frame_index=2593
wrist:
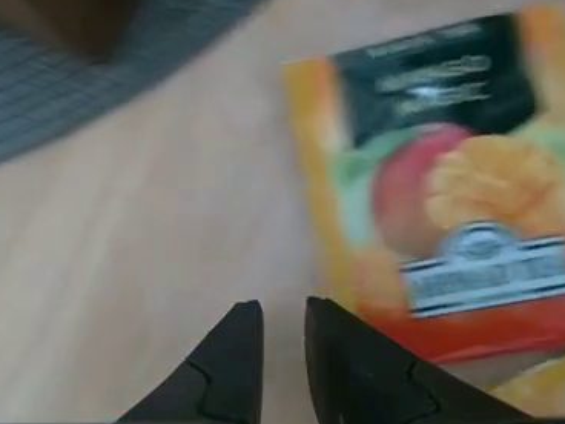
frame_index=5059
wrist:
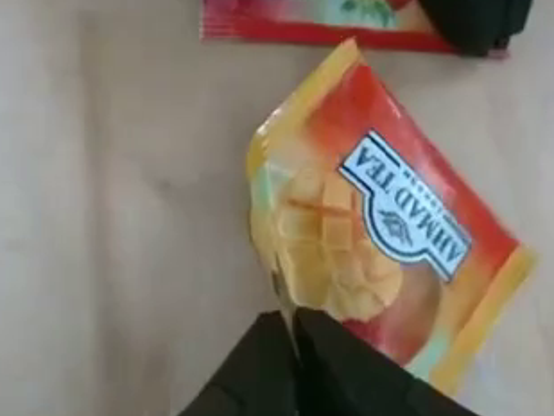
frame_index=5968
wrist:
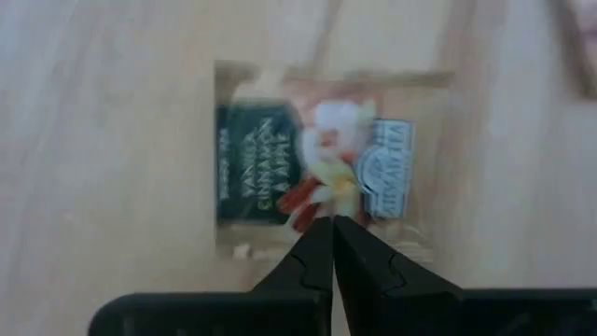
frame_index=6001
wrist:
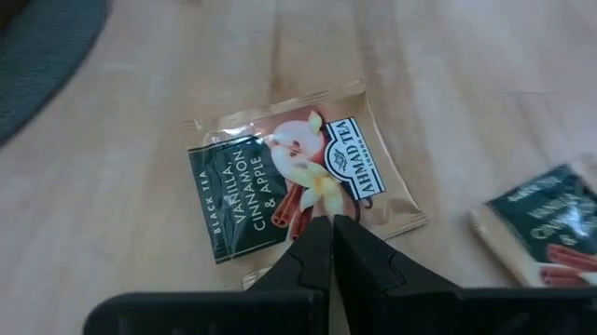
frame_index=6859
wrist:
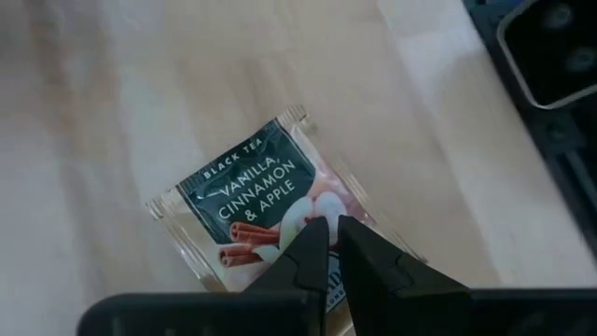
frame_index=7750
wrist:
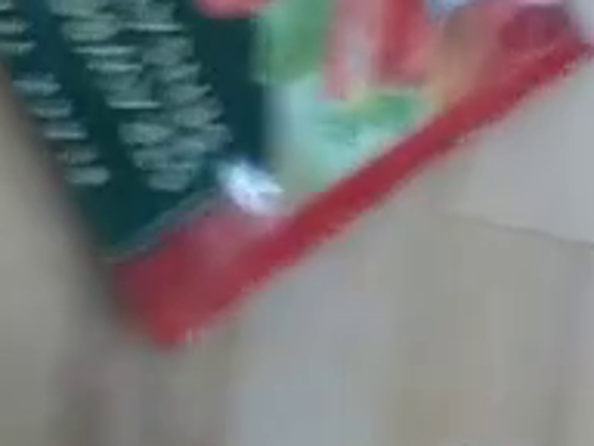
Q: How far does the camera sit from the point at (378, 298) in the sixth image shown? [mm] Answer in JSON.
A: {"result_mm": 136}
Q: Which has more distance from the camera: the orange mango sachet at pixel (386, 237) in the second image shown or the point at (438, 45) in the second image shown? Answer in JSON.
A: {"result": "point at (438, 45) in the second image shown"}
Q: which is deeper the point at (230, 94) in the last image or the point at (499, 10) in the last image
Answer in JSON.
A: {"result": "point at (499, 10) in the last image"}
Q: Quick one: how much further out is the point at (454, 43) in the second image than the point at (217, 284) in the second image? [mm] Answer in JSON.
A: {"result_mm": 25}
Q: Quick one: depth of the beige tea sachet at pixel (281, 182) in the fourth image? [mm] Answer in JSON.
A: {"result_mm": 104}
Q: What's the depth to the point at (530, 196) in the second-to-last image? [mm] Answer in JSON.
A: {"result_mm": 124}
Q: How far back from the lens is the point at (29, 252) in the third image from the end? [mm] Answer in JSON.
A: {"result_mm": 90}
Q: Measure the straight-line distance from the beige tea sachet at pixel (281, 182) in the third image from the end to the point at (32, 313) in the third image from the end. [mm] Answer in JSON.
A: {"result_mm": 80}
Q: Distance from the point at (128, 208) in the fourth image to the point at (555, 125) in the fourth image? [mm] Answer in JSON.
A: {"result_mm": 159}
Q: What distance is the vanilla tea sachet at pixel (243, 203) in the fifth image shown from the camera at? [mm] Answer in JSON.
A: {"result_mm": 101}
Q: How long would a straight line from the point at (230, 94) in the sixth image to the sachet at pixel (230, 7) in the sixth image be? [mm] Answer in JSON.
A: {"result_mm": 10}
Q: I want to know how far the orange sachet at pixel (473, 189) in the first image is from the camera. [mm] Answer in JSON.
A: {"result_mm": 114}
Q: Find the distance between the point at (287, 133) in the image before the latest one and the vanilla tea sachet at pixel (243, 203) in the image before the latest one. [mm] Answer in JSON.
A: {"result_mm": 30}
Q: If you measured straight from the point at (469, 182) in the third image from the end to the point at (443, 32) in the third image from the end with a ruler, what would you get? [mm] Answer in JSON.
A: {"result_mm": 78}
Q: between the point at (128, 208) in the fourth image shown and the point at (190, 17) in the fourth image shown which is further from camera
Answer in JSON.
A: {"result": "point at (190, 17) in the fourth image shown"}
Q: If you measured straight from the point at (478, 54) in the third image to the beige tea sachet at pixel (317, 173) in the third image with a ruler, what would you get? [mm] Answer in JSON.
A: {"result_mm": 84}
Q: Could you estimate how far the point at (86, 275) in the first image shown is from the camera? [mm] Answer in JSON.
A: {"result_mm": 124}
